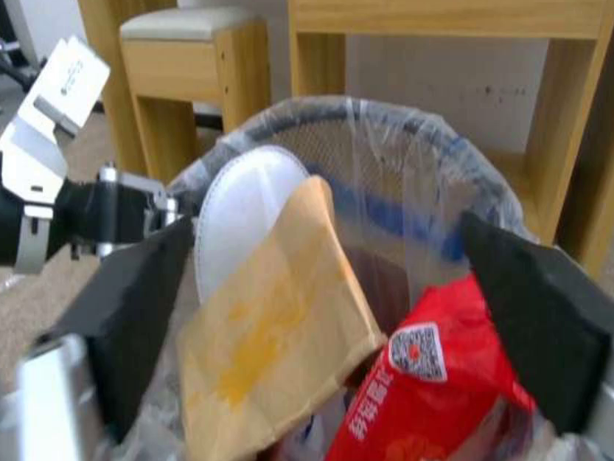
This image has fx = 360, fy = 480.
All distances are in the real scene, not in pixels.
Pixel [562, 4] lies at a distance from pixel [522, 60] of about 51.0 centimetres.
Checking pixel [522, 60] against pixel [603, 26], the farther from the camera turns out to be pixel [522, 60].
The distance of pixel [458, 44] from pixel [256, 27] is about 63.7 centimetres.
